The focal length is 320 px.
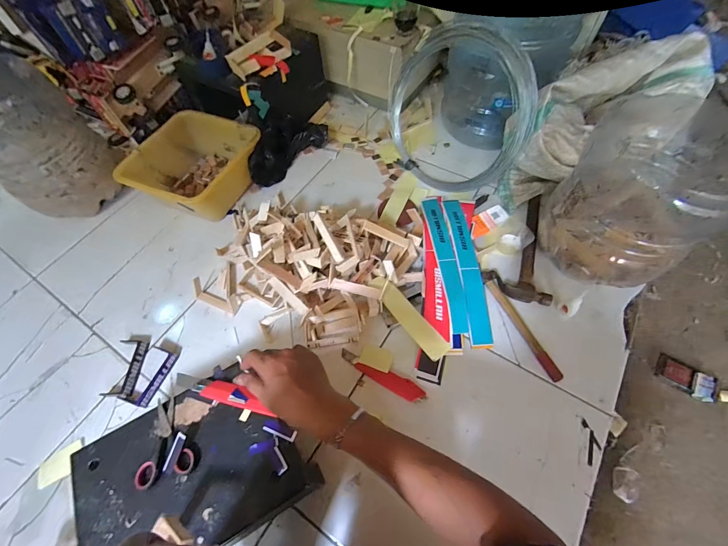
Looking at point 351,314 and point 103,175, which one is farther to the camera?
point 103,175

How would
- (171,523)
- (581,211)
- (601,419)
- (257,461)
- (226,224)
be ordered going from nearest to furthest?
(171,523) < (257,461) < (601,419) < (581,211) < (226,224)

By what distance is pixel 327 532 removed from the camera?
49.2 cm

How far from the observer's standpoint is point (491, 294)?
66.2 centimetres

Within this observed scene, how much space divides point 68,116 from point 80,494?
0.730 m

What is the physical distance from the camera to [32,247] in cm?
79.4

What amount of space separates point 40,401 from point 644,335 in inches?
49.08

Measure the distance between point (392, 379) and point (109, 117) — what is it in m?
0.881

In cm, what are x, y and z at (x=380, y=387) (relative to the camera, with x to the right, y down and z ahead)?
(2.9, 21.0, 59.1)

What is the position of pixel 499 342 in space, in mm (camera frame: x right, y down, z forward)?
(262, 134, 622)

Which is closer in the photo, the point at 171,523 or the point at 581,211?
the point at 171,523

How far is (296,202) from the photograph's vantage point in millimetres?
824

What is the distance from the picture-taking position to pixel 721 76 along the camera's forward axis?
3.482 ft

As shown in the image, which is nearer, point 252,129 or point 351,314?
point 351,314

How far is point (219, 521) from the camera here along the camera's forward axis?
0.400 meters

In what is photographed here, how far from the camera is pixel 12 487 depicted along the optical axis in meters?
0.549

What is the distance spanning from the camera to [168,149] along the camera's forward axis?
0.833 m

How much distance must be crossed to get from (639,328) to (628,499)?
0.346m

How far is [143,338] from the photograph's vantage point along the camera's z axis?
2.196 ft

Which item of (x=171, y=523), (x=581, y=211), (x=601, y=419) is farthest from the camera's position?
(x=581, y=211)

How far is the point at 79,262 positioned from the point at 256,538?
0.738 metres

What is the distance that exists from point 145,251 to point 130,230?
0.077 meters

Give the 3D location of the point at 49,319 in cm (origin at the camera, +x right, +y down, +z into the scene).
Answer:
(-69.0, 10.1, 70.8)
